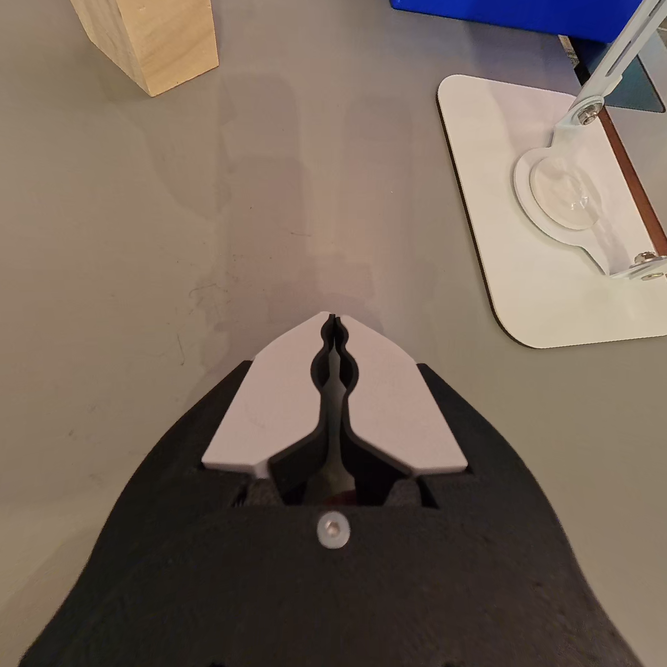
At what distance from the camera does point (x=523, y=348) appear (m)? The depth is 0.179 m.
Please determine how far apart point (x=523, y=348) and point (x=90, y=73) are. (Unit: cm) approx 30.4 cm
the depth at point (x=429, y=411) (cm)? Around 7.9 cm.
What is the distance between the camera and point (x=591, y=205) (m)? Close to 0.211 m.
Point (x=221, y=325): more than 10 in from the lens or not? no
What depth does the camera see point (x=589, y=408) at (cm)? Roughly 17.9 cm from the viewpoint.
